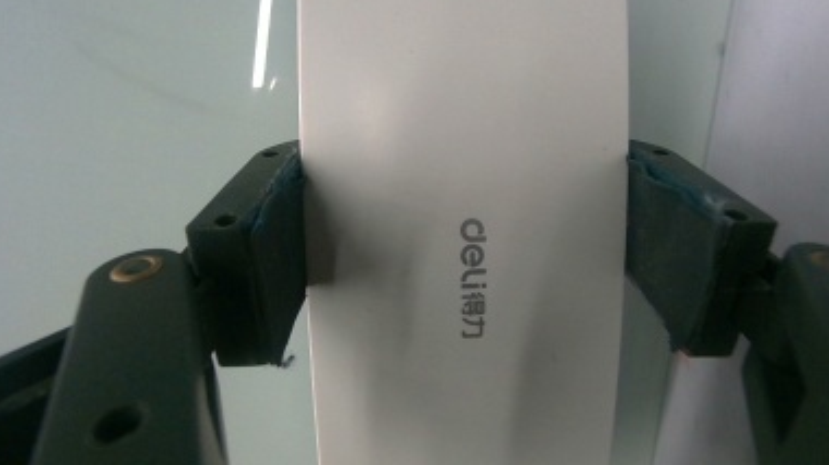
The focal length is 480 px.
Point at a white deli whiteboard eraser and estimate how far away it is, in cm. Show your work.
Position in the image: (463, 73)
Edges: (306, 203), (625, 203)
Size in the image = 625 − 306 = 319 px
Actual size ≈ 6.0 cm
Depth = focal length × actual size ÷ size in the image = 480 × 6.0 ÷ 319 = 9.0 cm
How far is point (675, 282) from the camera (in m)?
0.07
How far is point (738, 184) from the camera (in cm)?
11.3
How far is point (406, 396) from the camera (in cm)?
9.3
